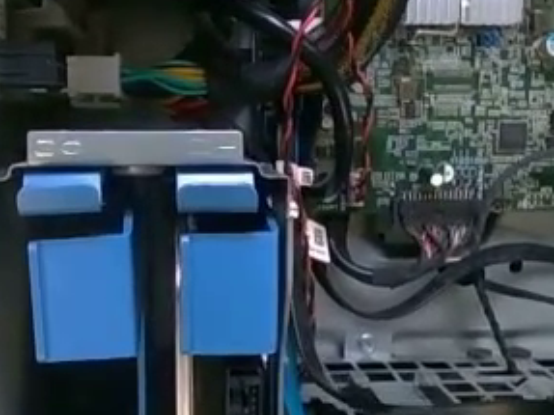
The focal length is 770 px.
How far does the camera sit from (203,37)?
265 mm

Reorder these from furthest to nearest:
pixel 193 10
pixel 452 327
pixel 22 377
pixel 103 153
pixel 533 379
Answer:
pixel 452 327, pixel 533 379, pixel 193 10, pixel 22 377, pixel 103 153

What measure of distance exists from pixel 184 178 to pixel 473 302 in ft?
0.656

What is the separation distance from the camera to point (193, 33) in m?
0.273

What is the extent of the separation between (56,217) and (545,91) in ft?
0.717

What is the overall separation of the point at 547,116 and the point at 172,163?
0.201 meters

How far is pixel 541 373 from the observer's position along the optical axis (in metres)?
0.305

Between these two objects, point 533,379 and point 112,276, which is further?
point 533,379

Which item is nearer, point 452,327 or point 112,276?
point 112,276

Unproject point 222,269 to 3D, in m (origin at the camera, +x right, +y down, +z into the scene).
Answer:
(-0.011, 0.013, 0.158)

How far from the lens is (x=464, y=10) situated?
0.296 m

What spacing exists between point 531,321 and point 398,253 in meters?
0.067

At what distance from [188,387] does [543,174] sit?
0.198 m

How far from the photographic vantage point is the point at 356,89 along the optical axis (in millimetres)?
295

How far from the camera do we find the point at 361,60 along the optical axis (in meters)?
0.241

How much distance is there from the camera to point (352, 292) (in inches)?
12.33

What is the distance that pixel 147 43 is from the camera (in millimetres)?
276

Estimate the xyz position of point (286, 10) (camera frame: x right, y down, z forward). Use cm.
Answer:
(0.3, -6.8, 26.7)

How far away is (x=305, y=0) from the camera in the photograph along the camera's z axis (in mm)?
259

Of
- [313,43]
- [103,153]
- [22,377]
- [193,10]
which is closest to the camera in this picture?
[103,153]

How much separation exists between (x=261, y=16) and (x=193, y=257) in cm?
9.8

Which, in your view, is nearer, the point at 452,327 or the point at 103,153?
the point at 103,153

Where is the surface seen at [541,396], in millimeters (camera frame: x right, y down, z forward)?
(93, 67, 279)
